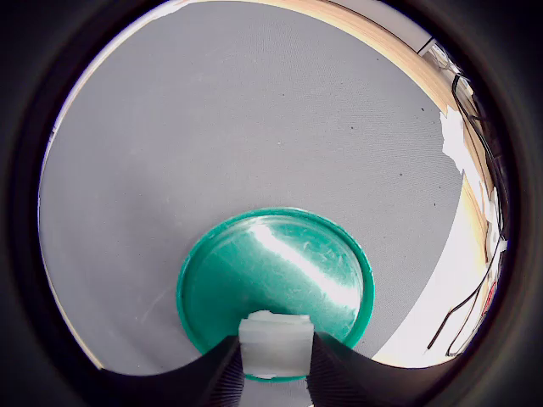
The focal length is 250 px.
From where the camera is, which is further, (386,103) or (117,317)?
(386,103)

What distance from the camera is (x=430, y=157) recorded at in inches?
4.29

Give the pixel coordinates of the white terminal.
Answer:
(275, 343)

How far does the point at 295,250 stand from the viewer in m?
0.094

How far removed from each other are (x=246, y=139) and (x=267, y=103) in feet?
0.071

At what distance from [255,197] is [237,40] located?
10.6cm

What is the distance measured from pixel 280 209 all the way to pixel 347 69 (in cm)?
9.7

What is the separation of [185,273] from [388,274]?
9.2cm

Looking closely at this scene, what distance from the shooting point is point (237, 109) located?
0.103 m

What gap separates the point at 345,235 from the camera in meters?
0.093

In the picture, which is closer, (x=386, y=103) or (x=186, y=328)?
(x=186, y=328)

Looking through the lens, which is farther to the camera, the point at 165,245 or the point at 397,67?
the point at 397,67

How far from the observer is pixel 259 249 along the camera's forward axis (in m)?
0.094

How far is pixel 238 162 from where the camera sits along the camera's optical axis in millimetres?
100

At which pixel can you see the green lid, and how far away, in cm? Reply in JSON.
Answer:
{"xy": [280, 275], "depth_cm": 9.4}

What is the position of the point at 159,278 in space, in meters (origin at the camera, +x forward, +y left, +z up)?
(0.092, 0.052, -0.031)

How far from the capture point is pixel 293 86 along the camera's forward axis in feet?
0.348

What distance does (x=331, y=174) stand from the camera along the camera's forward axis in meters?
0.103

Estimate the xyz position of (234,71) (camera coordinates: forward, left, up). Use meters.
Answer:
(0.105, 0.021, 0.075)
